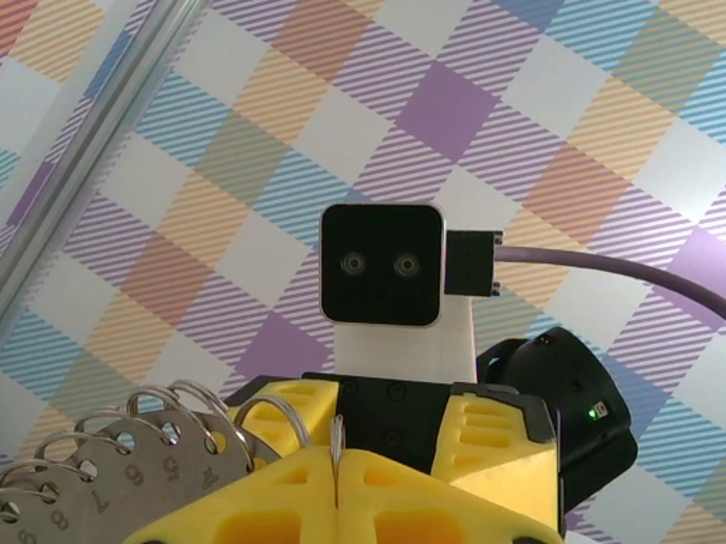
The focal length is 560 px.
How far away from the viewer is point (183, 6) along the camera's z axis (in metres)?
0.64

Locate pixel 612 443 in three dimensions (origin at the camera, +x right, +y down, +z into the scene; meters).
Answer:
(0.112, 0.077, 0.254)

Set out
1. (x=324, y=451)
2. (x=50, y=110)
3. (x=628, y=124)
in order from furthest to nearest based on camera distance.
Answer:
(x=628, y=124) → (x=50, y=110) → (x=324, y=451)

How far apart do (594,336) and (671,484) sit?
19.3 cm

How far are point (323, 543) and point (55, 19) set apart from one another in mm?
596

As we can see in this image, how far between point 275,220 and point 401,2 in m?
0.29

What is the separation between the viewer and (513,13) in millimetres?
642

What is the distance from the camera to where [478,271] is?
18.6cm

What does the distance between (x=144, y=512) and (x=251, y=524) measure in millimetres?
51

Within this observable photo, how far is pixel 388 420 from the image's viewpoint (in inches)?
6.97

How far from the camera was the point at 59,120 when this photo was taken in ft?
1.96

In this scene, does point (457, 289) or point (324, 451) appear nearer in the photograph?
point (324, 451)

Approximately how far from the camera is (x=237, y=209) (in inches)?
26.18

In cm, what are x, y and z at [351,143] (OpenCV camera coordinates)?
(-1.4, -15.3, 65.6)

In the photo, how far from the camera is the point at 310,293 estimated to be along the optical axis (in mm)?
665

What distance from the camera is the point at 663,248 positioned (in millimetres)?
646

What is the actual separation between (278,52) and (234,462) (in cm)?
62.7

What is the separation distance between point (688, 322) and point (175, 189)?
622 millimetres

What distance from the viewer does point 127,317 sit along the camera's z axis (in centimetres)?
67.5

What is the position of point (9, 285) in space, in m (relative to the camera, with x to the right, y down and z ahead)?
(-0.433, 0.017, 0.651)

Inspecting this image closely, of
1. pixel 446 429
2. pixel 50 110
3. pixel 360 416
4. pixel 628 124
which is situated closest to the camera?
pixel 446 429

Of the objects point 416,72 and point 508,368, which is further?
point 416,72

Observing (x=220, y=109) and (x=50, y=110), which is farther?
(x=220, y=109)
